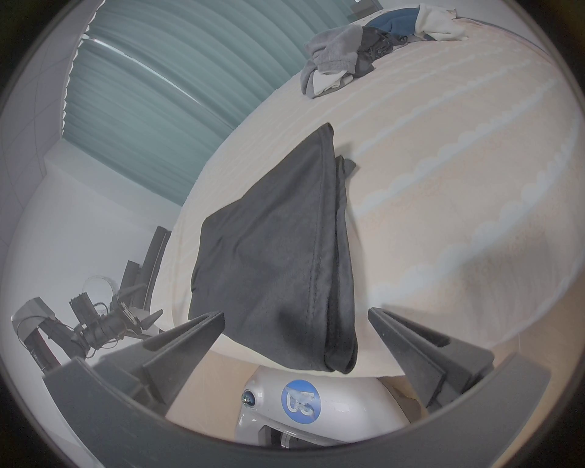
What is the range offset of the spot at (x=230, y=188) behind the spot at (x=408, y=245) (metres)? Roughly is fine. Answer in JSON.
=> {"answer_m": 0.31}
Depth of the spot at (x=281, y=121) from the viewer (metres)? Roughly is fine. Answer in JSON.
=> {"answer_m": 0.40}
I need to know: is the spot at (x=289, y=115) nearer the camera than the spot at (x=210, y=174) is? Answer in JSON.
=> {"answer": true}
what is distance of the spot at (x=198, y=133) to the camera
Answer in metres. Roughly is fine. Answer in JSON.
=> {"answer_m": 1.40}
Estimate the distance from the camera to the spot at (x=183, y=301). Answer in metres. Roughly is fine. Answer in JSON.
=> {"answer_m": 0.34}
